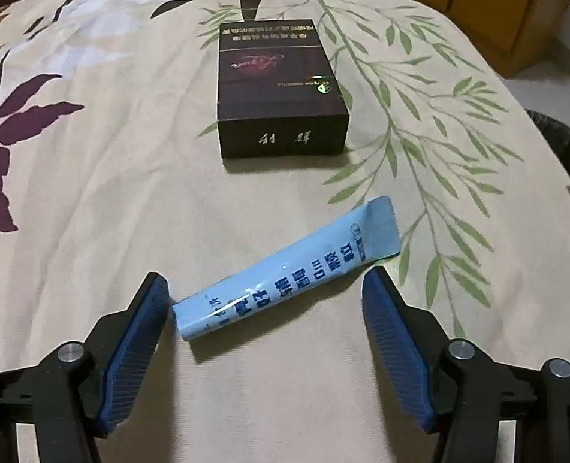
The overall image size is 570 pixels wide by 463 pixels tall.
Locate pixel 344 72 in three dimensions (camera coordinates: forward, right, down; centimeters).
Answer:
(19.2, 3.4, -8.9)

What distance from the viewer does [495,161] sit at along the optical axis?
0.158 m

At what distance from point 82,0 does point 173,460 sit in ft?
1.302

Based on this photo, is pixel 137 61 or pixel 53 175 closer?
pixel 53 175

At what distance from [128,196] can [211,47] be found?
114mm

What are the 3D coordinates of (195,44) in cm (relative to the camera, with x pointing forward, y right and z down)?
(20.3, -5.5, -11.5)

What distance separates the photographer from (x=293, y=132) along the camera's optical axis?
0.148m

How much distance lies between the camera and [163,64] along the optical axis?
0.632ft

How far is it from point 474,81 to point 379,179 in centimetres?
10.5

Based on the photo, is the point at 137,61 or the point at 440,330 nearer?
the point at 440,330

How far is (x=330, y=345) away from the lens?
0.119 metres

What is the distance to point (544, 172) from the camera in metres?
0.156

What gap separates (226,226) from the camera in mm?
140

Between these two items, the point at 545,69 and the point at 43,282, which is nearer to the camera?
the point at 43,282

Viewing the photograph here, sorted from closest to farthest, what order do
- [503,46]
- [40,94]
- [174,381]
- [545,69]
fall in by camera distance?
[174,381], [40,94], [503,46], [545,69]

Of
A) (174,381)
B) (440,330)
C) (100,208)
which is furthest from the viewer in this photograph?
(100,208)

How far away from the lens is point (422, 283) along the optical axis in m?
0.130

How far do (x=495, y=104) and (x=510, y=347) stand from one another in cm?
13.7

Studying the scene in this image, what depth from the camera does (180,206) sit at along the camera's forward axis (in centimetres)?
14.3

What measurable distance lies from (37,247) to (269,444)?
11.8cm

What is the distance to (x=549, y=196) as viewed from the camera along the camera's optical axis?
149mm

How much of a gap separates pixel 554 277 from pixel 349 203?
9.9 cm

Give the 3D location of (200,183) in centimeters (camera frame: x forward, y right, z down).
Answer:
(15.0, -3.5, -2.0)
